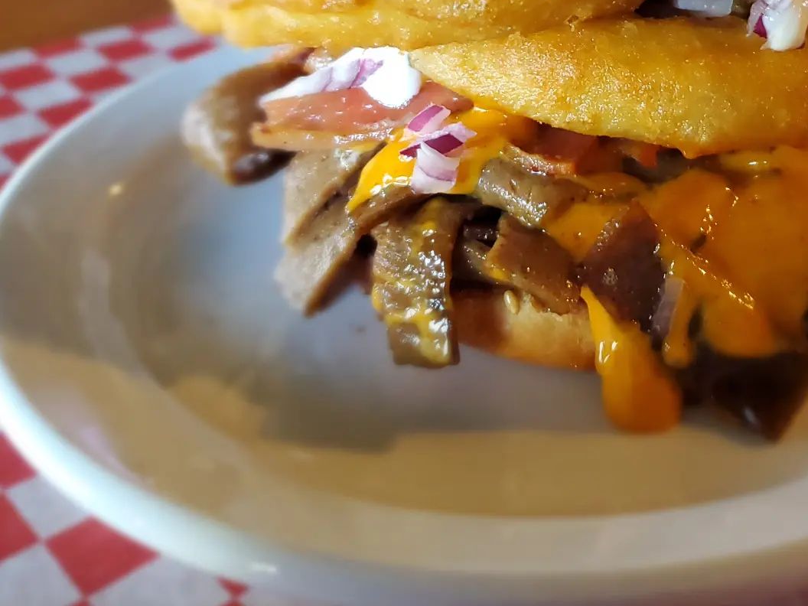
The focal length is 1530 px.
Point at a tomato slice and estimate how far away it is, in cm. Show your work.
Pixel: (355, 109)
Edges: (267, 116), (470, 101)
Size in the image = √((470 − 267)² + (116 − 101)²) = 204 px
Real size ≈ 3.8 cm
Depth = focal length × real size / size in the image = 1530 × 3.8 / 204 = 28.5 cm
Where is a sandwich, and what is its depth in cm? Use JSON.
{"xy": [583, 72], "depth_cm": 25.5}
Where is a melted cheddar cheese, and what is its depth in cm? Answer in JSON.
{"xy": [701, 244], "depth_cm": 25.6}
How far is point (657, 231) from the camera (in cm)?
25.6
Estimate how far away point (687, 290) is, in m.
0.253
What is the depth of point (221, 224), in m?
0.316
